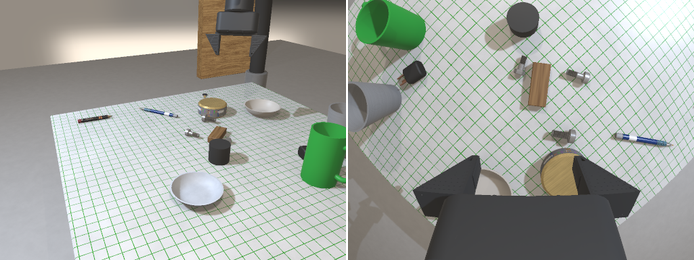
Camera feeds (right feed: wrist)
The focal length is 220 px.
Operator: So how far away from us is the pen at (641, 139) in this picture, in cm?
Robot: Around 34.8 centimetres
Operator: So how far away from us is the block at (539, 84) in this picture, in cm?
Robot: Around 32.9 centimetres
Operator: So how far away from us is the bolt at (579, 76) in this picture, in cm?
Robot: Around 32.5 centimetres
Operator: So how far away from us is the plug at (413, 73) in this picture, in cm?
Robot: Around 32.1 centimetres
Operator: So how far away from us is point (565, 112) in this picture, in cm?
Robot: Around 35.3 centimetres
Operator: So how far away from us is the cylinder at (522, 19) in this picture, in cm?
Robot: Around 28.3 centimetres
